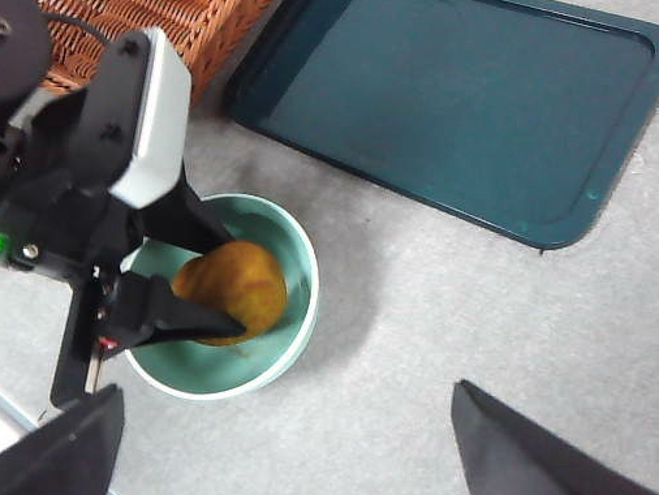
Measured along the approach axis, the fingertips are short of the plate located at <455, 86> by 0.303 metres.
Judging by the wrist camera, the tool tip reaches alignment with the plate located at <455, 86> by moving up.
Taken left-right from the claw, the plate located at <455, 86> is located 0.111 metres to the right.
